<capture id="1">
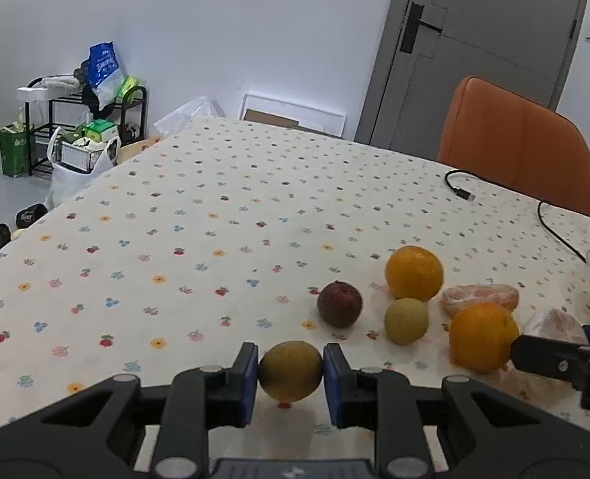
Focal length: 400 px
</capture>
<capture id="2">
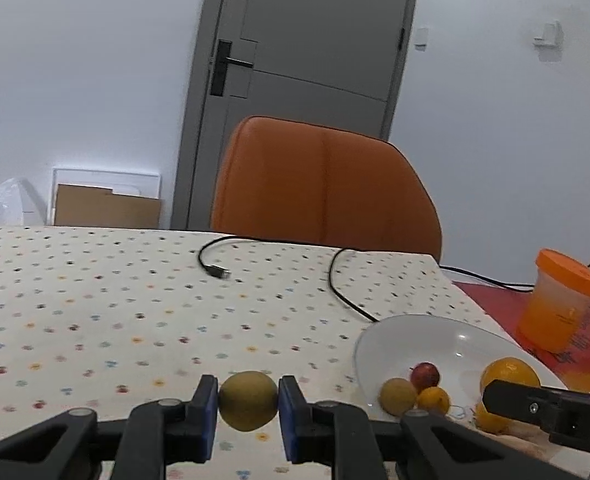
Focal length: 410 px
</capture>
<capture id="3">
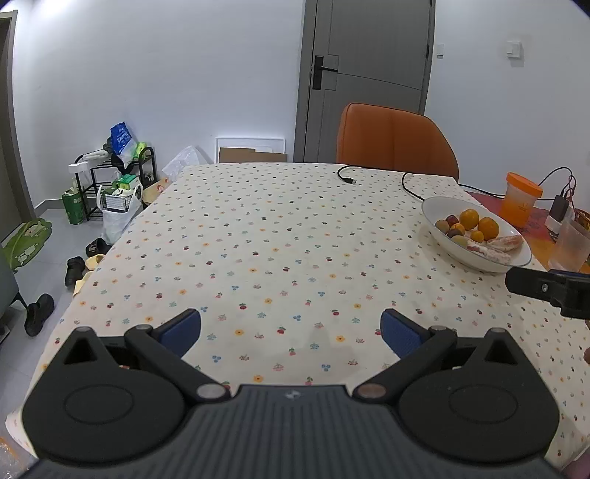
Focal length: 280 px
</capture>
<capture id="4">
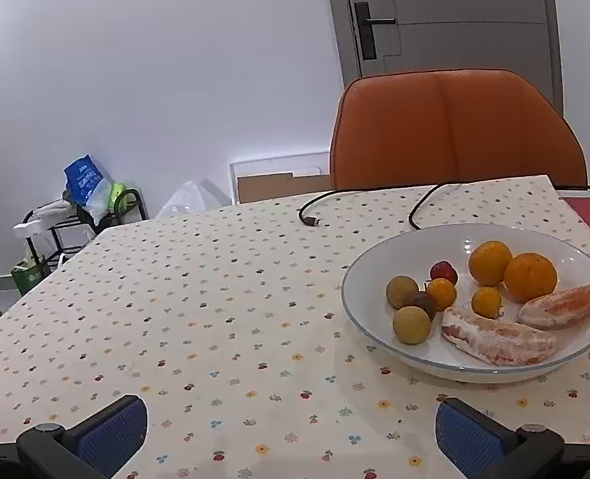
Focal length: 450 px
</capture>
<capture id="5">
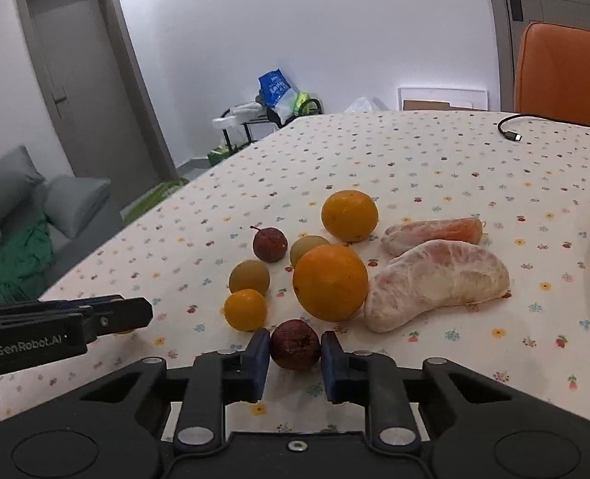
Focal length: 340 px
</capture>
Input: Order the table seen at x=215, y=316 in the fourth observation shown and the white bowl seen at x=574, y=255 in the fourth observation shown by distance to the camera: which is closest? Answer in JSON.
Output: {"result": "white bowl"}
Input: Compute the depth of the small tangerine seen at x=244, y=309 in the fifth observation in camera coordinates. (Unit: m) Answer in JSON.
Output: {"result_m": 0.19}
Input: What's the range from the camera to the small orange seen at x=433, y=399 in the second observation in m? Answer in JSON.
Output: {"result_m": 0.26}
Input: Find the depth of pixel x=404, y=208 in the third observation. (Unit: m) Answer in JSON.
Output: {"result_m": 0.47}
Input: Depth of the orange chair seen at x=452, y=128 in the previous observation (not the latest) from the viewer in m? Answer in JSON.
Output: {"result_m": 0.78}
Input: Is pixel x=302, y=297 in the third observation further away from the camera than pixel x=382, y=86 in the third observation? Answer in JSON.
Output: {"result": false}
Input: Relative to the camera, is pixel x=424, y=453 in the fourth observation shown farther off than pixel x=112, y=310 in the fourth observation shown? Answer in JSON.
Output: {"result": false}
